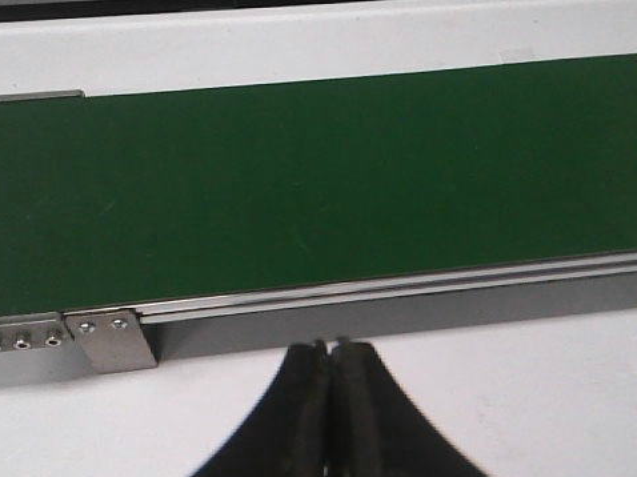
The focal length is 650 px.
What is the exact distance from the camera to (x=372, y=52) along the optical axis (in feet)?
1.75

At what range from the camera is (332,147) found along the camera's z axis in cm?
38.4

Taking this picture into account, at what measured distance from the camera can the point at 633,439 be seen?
36.1 centimetres

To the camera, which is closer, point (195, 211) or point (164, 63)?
point (195, 211)

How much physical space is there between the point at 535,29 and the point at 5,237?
440mm

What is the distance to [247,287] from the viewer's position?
1.089ft

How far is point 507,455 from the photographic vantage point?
355mm

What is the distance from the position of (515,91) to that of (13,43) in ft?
1.29

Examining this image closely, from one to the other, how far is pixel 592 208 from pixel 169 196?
233 millimetres

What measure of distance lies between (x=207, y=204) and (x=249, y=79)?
0.619 feet

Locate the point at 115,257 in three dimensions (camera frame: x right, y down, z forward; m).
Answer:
(-0.105, 0.010, 0.341)

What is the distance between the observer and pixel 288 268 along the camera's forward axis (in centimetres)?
33.8

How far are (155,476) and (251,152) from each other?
0.18 meters

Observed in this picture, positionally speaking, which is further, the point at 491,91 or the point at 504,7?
the point at 504,7

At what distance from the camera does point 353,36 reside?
21.50 inches

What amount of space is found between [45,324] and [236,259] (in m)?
0.10

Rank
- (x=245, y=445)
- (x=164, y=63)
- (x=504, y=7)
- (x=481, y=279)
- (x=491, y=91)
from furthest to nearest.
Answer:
(x=504, y=7) → (x=164, y=63) → (x=491, y=91) → (x=481, y=279) → (x=245, y=445)

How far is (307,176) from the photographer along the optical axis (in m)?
0.37

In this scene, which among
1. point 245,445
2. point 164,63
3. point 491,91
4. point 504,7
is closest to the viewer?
point 245,445

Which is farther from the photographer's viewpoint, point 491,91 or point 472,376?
point 491,91

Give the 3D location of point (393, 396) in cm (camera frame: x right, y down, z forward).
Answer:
(1.1, 2.3, 9.3)

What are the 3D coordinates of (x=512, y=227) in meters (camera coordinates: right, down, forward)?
(0.105, -0.006, 0.352)

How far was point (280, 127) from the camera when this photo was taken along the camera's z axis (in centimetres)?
39.3
